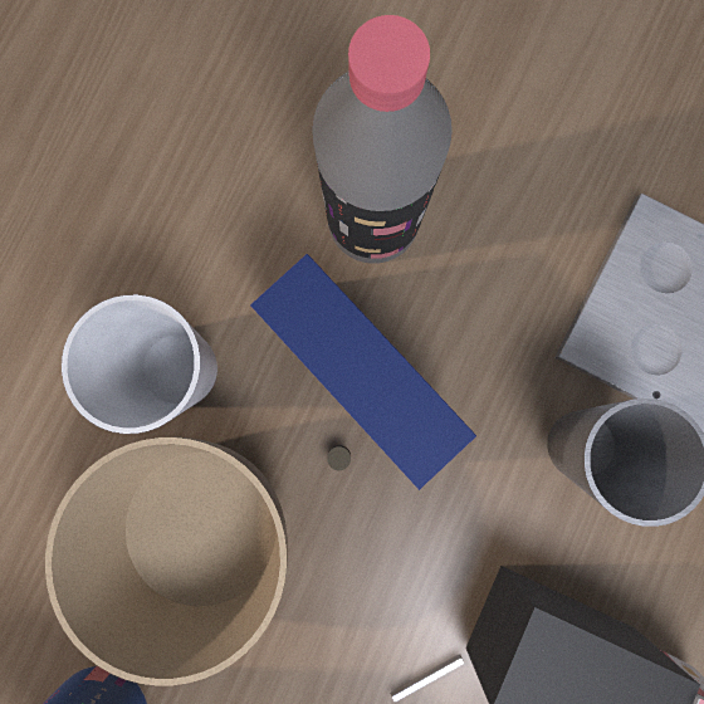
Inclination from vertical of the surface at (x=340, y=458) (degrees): 90
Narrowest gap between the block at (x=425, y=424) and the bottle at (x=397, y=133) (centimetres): 3
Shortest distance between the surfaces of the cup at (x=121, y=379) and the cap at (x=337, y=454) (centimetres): 9
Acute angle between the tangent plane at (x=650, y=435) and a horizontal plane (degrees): 83
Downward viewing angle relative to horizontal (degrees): 86
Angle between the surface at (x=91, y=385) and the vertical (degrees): 9
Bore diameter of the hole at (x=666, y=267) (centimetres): 4
